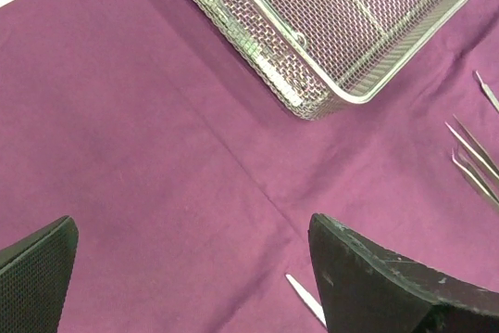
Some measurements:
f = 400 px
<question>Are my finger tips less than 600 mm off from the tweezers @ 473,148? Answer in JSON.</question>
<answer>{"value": true}</answer>
